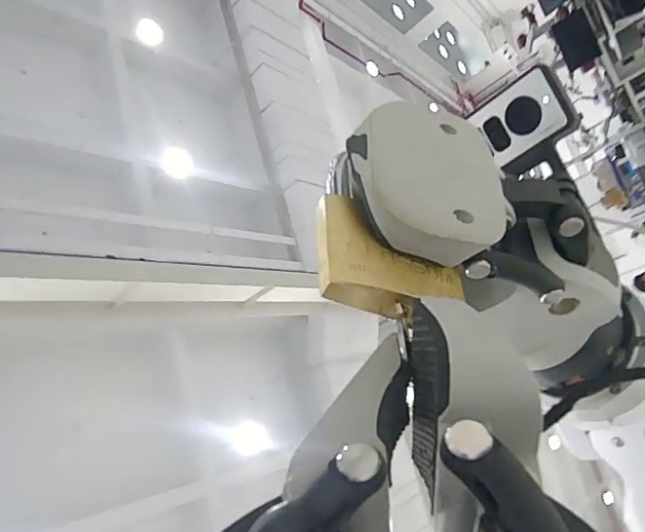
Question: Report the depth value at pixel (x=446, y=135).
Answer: It's 15.3 cm away.

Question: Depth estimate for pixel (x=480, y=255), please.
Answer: Pixel (x=480, y=255) sits about 15.8 cm away.

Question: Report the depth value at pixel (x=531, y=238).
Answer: The depth is 18.5 cm.

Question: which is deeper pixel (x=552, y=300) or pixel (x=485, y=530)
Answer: Looks like pixel (x=552, y=300).

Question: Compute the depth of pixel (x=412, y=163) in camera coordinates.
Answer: Its depth is about 14.2 cm.

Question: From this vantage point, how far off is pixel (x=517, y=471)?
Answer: It's roughly 8.1 cm from the lens.

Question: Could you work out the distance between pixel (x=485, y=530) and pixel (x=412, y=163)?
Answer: I'd say 10.3 cm.

